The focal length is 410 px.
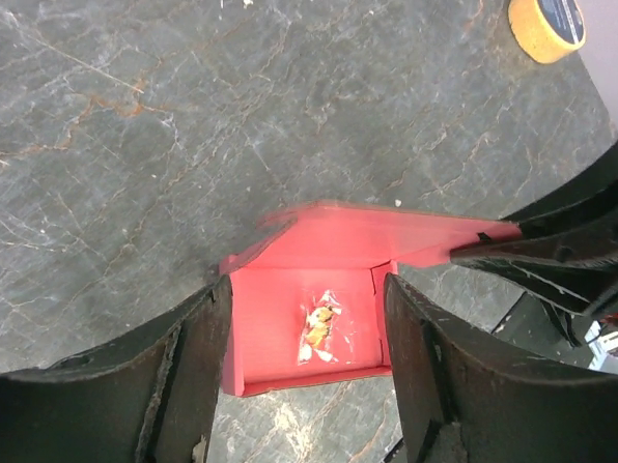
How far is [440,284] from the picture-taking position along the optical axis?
355 millimetres

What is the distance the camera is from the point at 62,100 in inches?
9.45

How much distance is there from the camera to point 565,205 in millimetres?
196

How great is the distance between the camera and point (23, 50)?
9.28 inches

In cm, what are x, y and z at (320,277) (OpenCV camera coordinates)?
(0.9, 3.3, 29.4)

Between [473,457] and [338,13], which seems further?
[338,13]

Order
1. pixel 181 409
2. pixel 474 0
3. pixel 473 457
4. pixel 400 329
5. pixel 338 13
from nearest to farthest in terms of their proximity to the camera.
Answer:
pixel 473 457
pixel 181 409
pixel 400 329
pixel 338 13
pixel 474 0

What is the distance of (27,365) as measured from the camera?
206 millimetres

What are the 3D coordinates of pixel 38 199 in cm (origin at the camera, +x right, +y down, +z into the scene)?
(-14.9, -1.8, 22.4)

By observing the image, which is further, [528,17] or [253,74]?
[528,17]

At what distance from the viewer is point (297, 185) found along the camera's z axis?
306mm

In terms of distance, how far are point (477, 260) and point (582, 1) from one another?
1.858 ft

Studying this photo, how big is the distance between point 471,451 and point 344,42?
14.08 inches

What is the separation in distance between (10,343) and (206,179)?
0.462 feet

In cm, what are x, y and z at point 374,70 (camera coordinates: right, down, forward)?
(6.1, -14.8, 37.3)

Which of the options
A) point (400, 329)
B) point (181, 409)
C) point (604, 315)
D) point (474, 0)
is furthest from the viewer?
point (474, 0)

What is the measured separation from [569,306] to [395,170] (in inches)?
7.00

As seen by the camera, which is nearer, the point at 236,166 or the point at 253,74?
the point at 236,166

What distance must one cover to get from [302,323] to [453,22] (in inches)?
15.03

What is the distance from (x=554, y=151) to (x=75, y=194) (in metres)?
0.517

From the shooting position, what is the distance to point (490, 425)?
0.061 meters

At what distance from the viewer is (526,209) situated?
0.711ft

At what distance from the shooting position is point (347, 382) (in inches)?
11.48
